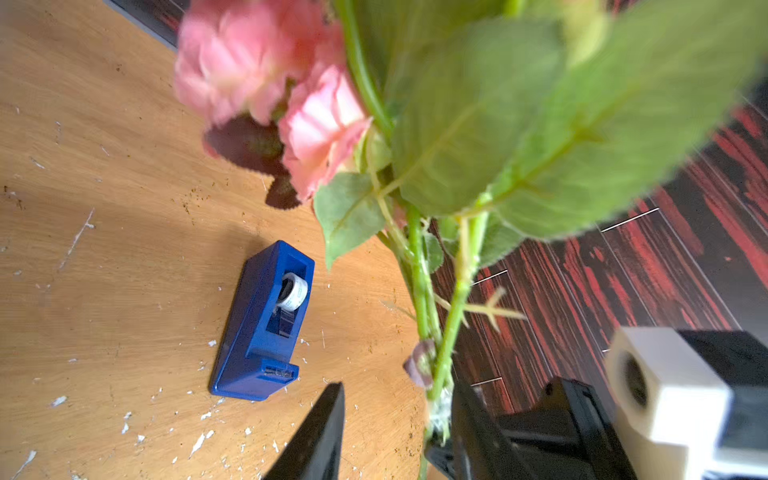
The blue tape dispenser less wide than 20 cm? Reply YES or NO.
YES

